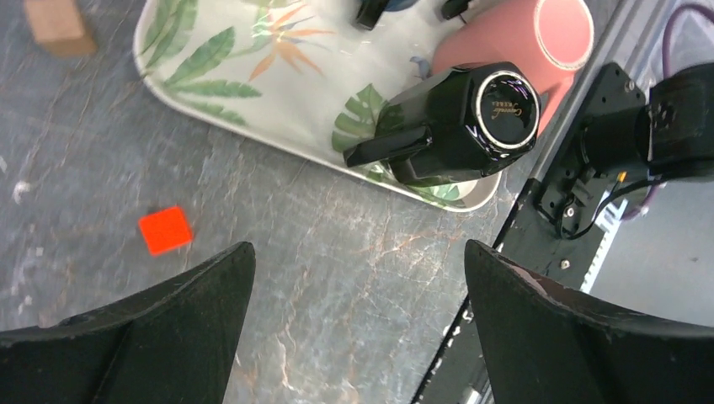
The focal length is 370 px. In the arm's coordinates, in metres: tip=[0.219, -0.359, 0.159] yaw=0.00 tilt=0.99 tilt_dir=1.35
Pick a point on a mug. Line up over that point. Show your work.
Mug: pixel (534, 34)
Going straight down, the gripper lands at: (301, 240)
Error right in the picture ≈ 0.136 m
Error up in the picture ≈ 0.135 m
Picture right, in the arm's axes = (cos(yaw), sin(yaw)) = (cos(0.00), sin(0.00)) = (1.000, 0.000)
Picture up, in the arm's axes = (-sin(yaw), cos(yaw)) = (0.000, 1.000)
Move = error right × picture right + error up × picture up = 0.136 × (1.000, 0.000) + 0.135 × (0.000, 1.000) = (0.136, 0.135) m
Goal = tip + move = (0.219, -0.359) + (0.136, 0.135) = (0.355, -0.224) m
Length of the move = √(0.136² + 0.135²) = 0.192 m
Lined up before moving (within 0.02 m)? 0.192 ≥ 0.02, so no
